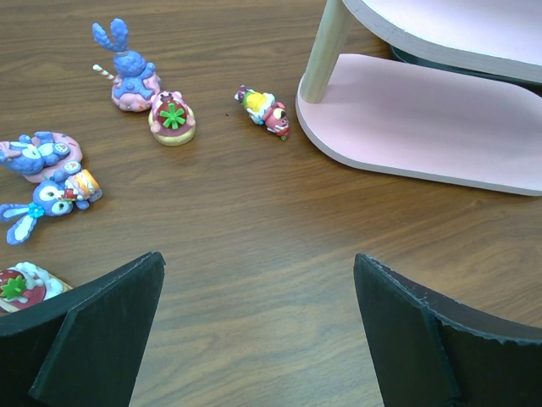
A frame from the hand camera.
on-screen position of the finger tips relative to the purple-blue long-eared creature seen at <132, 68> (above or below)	below
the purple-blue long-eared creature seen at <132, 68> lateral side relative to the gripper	left
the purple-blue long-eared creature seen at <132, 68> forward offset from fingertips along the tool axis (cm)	28.6
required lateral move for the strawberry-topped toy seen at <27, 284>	left
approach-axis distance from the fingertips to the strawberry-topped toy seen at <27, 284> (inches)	1.9
